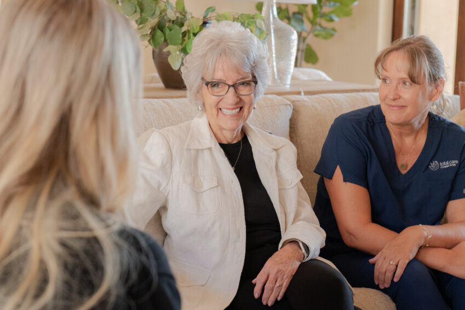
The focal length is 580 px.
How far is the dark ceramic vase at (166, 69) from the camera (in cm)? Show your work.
Opposite edges: (161, 44), (183, 89)
Physical span ~ 20.2 cm
Span in pixels = sqrt((183 - 161)**2 + (89 - 44)**2) = 50 px
Distance from the camera = focal length * physical span / span in pixels = 580 * 20.2 / 50 = 234.3 cm
